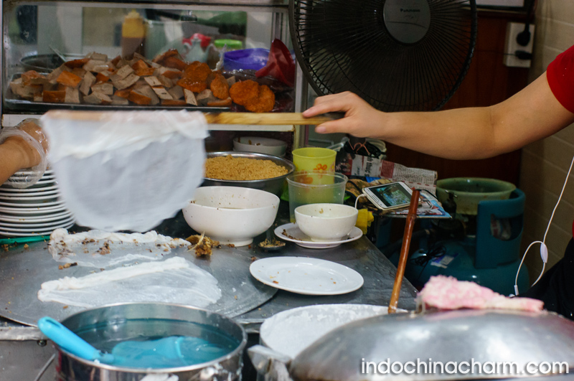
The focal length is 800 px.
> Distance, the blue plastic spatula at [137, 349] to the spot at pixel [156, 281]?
About 0.28 m
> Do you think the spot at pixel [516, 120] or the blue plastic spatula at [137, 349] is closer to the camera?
The blue plastic spatula at [137, 349]
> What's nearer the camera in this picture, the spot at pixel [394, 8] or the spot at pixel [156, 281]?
The spot at pixel [156, 281]
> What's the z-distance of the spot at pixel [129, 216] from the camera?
About 1.27 m
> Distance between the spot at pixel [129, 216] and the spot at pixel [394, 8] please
About 0.71 m
